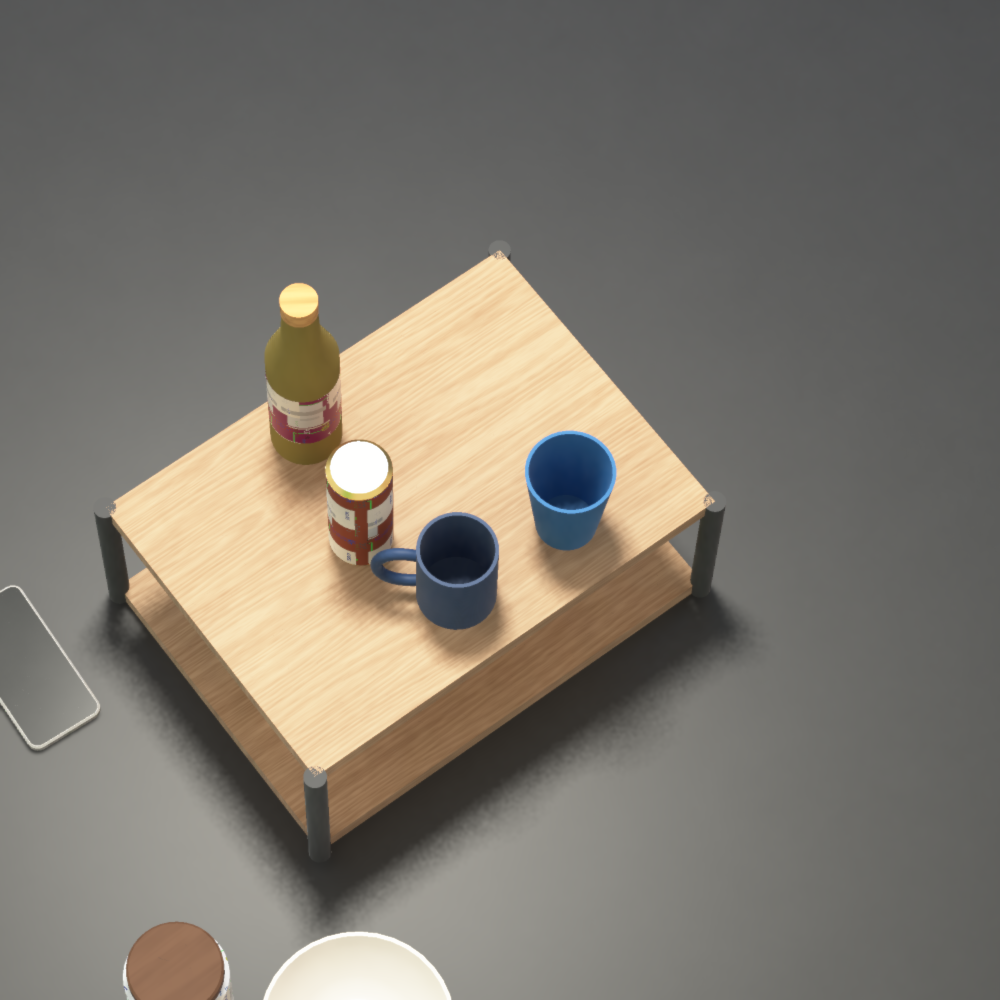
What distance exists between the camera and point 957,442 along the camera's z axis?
3.27 metres

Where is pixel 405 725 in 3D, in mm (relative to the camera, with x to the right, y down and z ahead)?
(-80, 191, 3125)

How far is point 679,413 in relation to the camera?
3275mm

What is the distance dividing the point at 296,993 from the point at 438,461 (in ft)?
1.48

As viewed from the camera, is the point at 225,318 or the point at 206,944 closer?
the point at 206,944

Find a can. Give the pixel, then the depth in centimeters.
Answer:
(359, 501), 289.7 centimeters

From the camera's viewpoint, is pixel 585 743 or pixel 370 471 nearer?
pixel 370 471

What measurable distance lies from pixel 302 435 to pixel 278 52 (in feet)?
1.84

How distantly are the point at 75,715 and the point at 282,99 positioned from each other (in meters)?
0.64

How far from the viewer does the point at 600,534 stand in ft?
9.94

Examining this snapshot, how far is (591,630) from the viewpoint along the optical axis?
3.17 metres

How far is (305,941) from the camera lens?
3.06 metres

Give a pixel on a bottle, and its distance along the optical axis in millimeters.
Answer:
(303, 381), 2920 millimeters

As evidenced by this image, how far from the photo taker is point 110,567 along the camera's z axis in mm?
3117

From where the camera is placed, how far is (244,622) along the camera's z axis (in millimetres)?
2989

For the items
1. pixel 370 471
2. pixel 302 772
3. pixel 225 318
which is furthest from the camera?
pixel 225 318

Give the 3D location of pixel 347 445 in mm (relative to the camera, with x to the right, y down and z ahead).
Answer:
(-120, -43, 2910)

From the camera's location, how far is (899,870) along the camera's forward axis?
309.7cm

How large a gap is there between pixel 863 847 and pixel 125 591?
2.184ft
